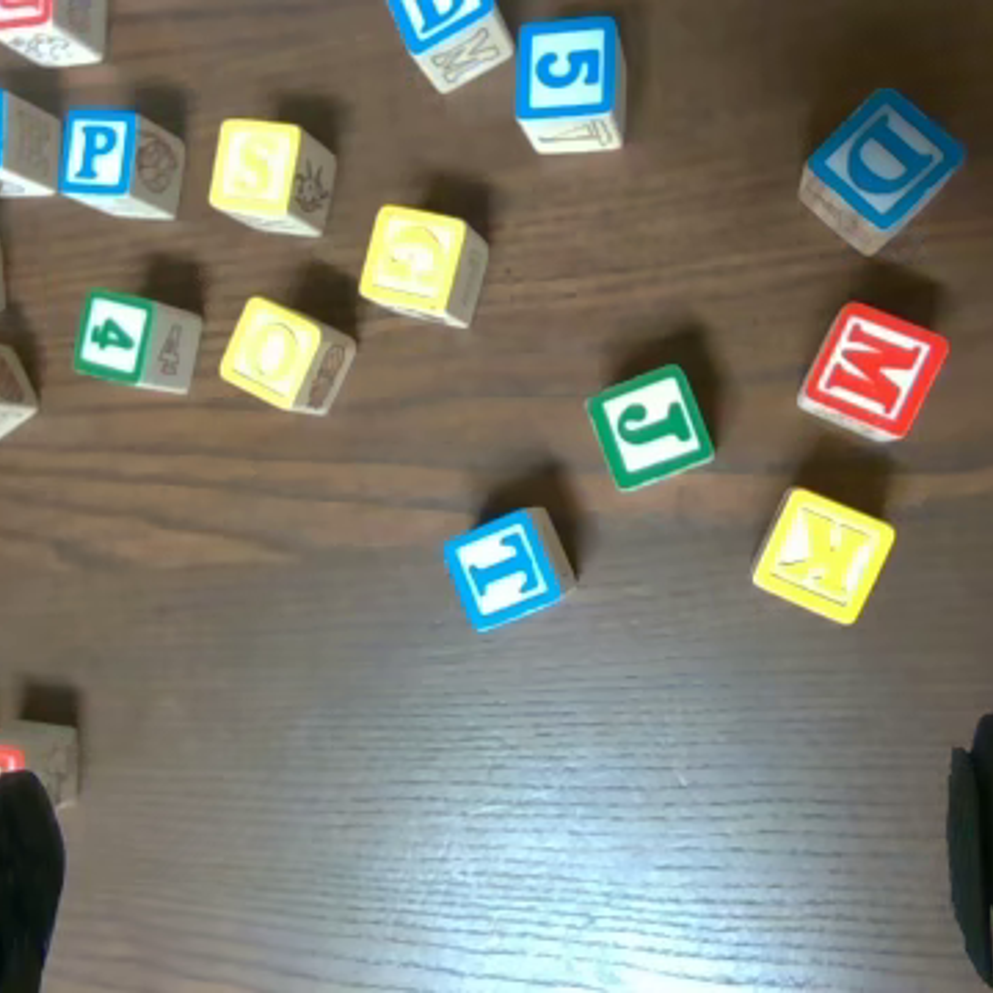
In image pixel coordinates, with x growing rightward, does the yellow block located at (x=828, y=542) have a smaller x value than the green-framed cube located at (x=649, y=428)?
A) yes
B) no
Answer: B
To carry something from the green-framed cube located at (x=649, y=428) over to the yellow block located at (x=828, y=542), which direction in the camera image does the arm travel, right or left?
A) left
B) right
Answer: B
